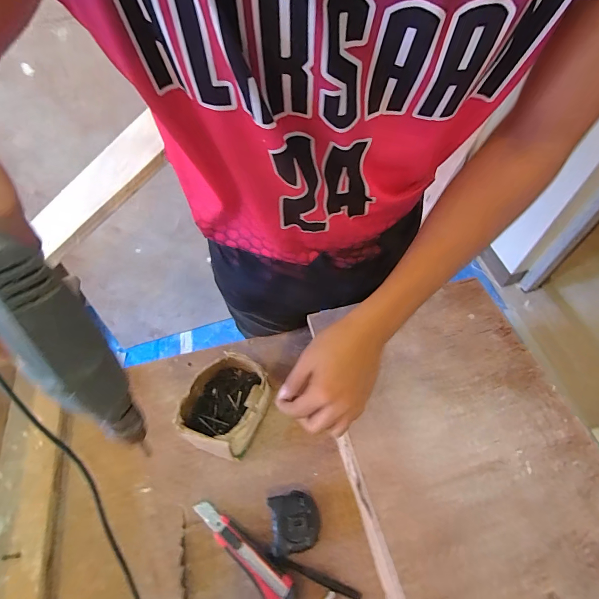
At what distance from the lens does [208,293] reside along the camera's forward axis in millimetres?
1433

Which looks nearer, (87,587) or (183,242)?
(87,587)

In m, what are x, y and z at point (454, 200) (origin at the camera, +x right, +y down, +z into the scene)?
(0.163, -0.104, 0.358)

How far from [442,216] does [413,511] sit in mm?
330

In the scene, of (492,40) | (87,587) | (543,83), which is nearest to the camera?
(492,40)

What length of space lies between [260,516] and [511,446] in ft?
1.132

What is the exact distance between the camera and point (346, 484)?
1.641 feet

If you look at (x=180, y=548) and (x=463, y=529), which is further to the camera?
(x=180, y=548)

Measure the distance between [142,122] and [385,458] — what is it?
615 mm

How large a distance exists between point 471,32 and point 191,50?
0.162m

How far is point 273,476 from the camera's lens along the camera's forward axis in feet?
1.679

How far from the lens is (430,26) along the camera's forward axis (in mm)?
188

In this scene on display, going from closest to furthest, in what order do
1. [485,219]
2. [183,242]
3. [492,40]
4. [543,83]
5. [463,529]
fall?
[492,40]
[543,83]
[485,219]
[463,529]
[183,242]

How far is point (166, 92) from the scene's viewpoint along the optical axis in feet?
0.779

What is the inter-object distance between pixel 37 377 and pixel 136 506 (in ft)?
1.123

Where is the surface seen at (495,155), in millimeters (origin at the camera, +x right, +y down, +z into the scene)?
(193, -142, 335)

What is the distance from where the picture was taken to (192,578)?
0.444m

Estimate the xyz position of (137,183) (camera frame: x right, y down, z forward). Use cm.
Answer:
(-23.6, -16.9, 49.5)

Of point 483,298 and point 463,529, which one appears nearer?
point 463,529

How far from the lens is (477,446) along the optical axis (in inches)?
16.75

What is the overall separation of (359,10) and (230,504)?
560 millimetres

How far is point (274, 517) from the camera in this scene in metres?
0.457

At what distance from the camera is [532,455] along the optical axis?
1.367ft
